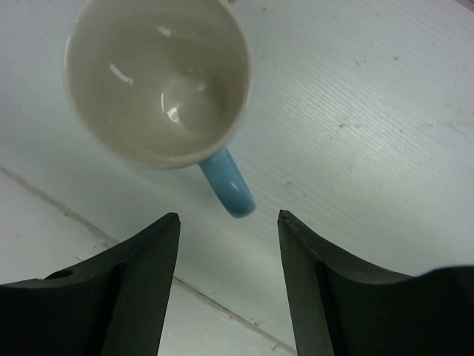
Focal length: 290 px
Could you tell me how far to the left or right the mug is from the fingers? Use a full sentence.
Laterally, the mug lies away from the gripper tips by 28 mm left.

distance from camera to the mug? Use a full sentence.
In camera coordinates, the mug has a depth of 213 mm.

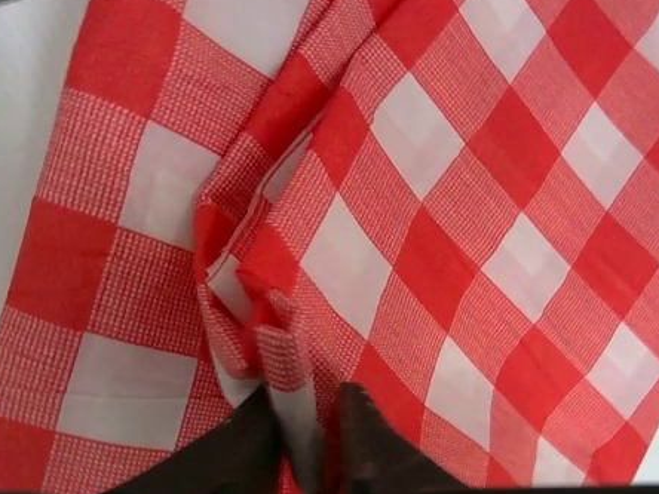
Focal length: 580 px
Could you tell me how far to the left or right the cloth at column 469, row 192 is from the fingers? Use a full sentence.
Laterally, the cloth lies away from the gripper tips by 49 mm right.

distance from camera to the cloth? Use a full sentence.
In camera coordinates, the cloth has a depth of 198 mm.

